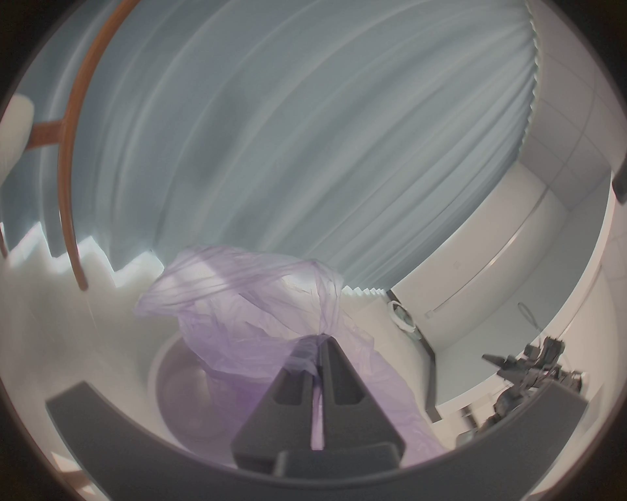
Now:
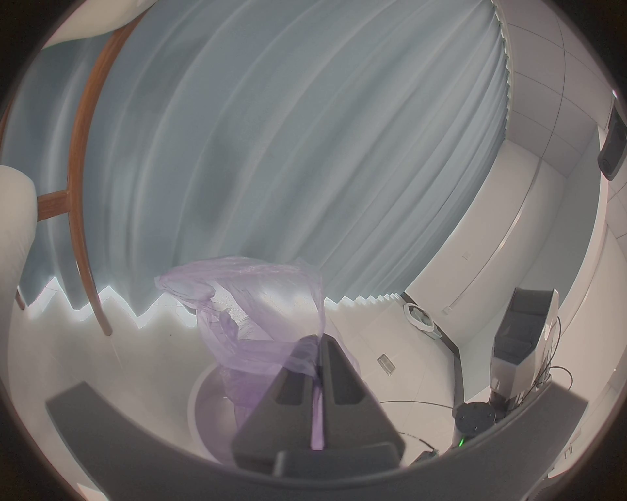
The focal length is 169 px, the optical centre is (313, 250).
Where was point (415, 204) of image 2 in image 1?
[418, 201]
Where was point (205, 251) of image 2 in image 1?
[194, 209]
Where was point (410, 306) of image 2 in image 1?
[395, 305]
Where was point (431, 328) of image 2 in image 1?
[412, 329]
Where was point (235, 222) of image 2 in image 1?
[232, 184]
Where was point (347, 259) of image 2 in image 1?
[341, 245]
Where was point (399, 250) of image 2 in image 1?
[394, 245]
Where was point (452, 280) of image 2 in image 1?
[439, 286]
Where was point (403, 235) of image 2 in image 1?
[401, 231]
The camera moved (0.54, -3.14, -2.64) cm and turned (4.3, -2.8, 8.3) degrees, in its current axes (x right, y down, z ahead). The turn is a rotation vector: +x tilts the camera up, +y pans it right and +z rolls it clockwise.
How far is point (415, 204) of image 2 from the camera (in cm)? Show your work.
Same point in image 1: (418, 201)
Lens distortion: too large to triangulate
Depth ≈ 77.7 cm
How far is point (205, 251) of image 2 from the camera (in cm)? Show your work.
Same point in image 1: (194, 209)
Lens distortion: too large to triangulate
Depth ≈ 36.9 cm
